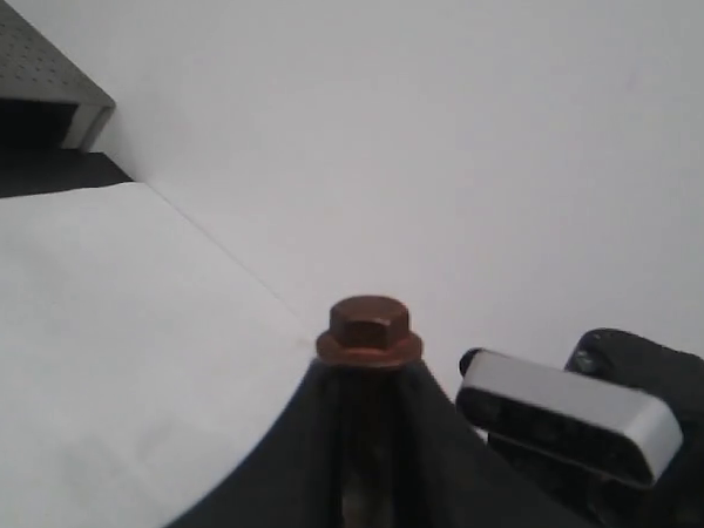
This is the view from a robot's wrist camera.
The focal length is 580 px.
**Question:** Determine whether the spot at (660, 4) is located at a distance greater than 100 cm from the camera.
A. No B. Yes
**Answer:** A

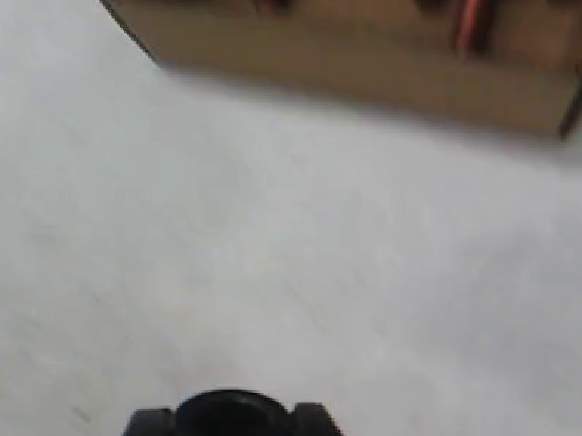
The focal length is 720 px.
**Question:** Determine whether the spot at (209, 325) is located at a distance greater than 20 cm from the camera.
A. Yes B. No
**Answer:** A

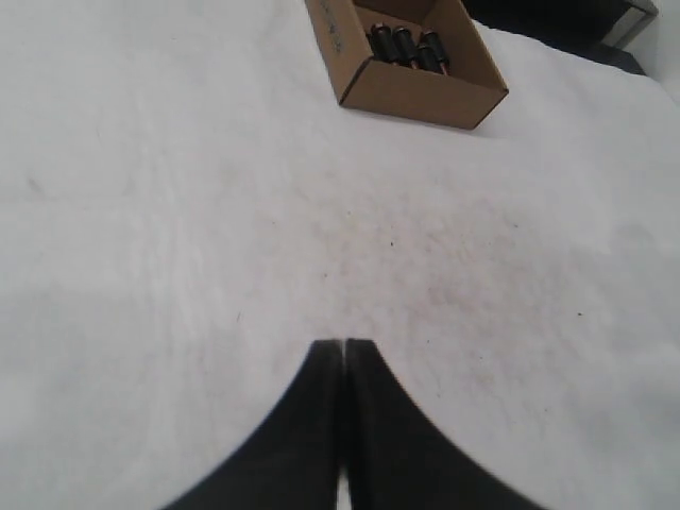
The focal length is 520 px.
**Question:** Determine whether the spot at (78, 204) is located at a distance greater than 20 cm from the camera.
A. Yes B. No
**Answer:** A

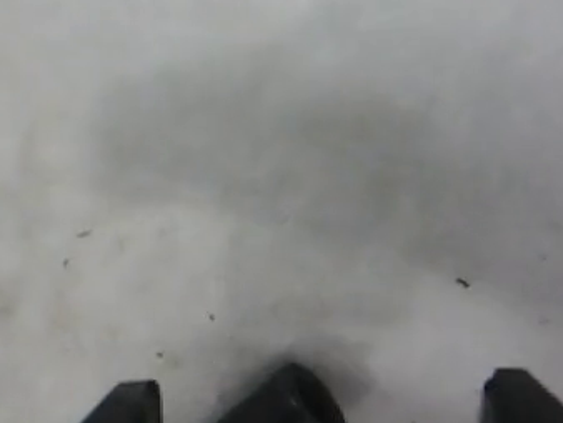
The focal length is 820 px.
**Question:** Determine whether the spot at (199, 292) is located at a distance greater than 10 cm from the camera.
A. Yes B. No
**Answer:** A

